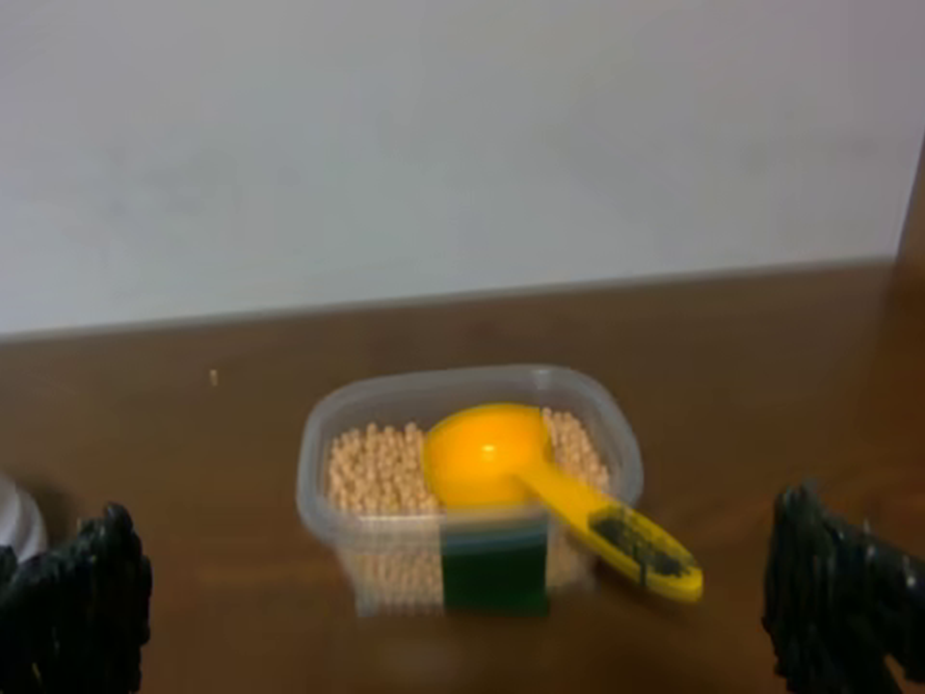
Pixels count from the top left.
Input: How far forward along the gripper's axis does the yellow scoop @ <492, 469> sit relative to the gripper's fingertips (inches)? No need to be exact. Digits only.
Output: 7
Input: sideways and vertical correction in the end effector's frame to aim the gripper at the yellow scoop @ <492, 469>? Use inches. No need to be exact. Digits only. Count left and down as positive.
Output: [-1, 4]
